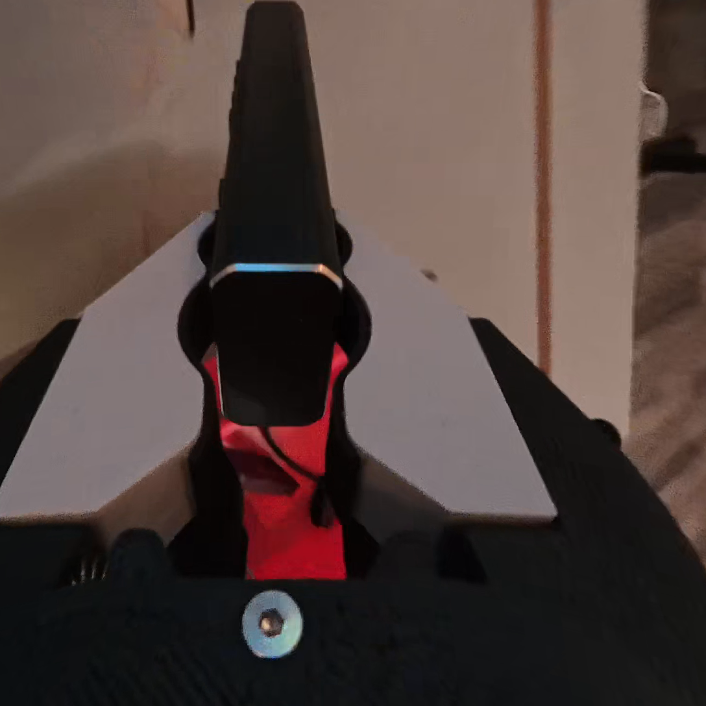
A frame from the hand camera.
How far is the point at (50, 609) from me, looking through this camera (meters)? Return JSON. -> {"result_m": 0.053}
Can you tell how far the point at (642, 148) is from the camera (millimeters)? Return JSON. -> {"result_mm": 1937}
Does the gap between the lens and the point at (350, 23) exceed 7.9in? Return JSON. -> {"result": true}
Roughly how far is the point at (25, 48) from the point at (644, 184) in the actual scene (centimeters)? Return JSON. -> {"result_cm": 220.0}
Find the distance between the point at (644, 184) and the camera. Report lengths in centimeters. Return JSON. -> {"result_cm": 200.3}
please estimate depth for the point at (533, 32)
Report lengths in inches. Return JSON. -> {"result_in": 17.9}
